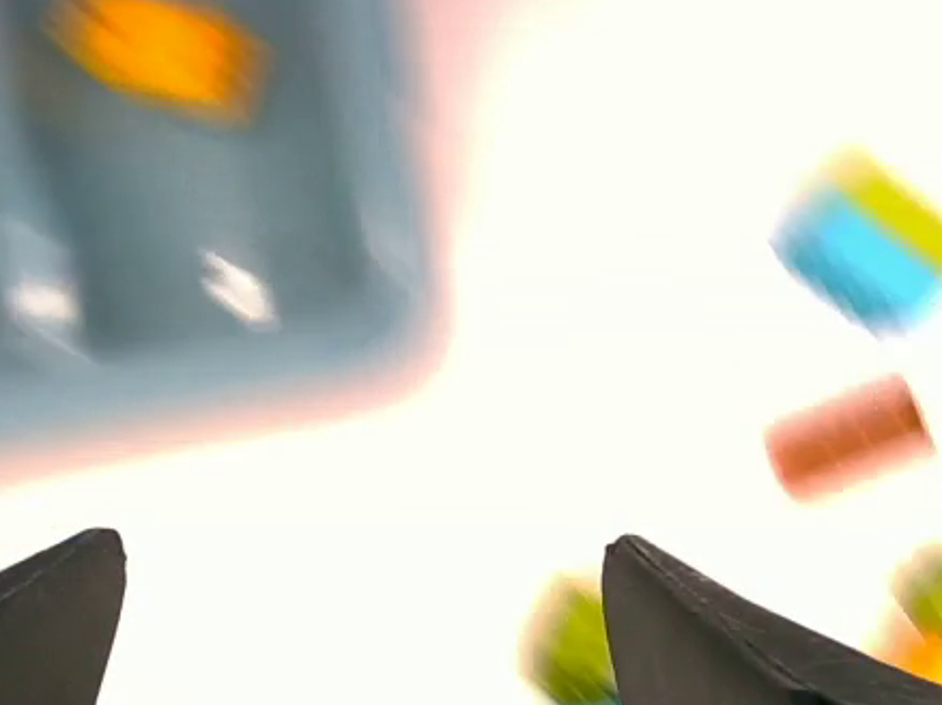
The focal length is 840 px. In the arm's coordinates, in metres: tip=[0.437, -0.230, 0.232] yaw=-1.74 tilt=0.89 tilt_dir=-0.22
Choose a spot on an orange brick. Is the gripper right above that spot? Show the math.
Orange brick: pixel (147, 46)
Spot straight below the gripper: (345, 498)
Offset right in the picture ≈ -0.077 m
Offset up in the picture ≈ 0.174 m
Picture right, in the arm's axes = (cos(yaw), sin(yaw)) = (cos(-1.74), sin(-1.74)) = (-0.168, -0.986)
Picture up, in the arm's axes = (-sin(yaw), cos(yaw)) = (0.986, -0.168)
Move = offset right × picture right + offset up × picture up = -0.077 × (-0.168, -0.986) + 0.174 × (0.986, -0.168) = (0.184, 0.047) m
Goal = tip + move = (0.437, -0.230) + (0.184, 0.047) = (0.621, -0.183) m
Distance to move = √(0.184² + 0.047²) = 0.190 m
Lined up (within 0.02 m)? 0.190 ≥ 0.02, so no
